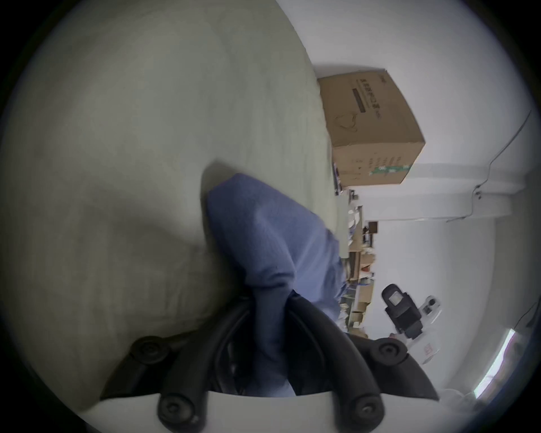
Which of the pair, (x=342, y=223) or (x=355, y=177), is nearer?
(x=342, y=223)

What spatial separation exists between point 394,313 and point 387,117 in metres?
0.828

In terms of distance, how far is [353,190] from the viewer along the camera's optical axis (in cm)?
154.0

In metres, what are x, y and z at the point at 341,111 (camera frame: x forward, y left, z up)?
(0.667, -0.372, 0.554)

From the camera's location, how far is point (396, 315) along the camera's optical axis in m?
0.177

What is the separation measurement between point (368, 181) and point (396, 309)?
98.6 cm

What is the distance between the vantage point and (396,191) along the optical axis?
7.506 feet

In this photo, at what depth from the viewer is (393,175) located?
809 millimetres

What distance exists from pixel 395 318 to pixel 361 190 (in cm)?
290.9

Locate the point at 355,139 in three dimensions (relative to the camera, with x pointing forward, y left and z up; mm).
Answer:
(620, -390, 358)

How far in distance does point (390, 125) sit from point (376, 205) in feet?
7.677

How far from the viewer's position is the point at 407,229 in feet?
7.101

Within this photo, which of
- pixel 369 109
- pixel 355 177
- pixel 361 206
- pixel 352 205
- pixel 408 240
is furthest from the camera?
pixel 408 240

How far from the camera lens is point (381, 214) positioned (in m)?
2.398

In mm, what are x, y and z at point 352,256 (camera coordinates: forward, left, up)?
(1948, -1097, -528)

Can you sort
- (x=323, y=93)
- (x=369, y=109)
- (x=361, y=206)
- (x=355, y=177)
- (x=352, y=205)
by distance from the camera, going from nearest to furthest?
1. (x=369, y=109)
2. (x=323, y=93)
3. (x=355, y=177)
4. (x=352, y=205)
5. (x=361, y=206)

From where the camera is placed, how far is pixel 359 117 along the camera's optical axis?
0.618 meters

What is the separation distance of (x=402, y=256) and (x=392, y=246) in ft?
0.903

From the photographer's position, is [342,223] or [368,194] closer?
[342,223]

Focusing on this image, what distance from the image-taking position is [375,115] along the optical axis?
1.896 ft

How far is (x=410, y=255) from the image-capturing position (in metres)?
2.050

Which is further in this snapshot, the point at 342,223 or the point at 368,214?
the point at 368,214

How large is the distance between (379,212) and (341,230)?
2.409 metres
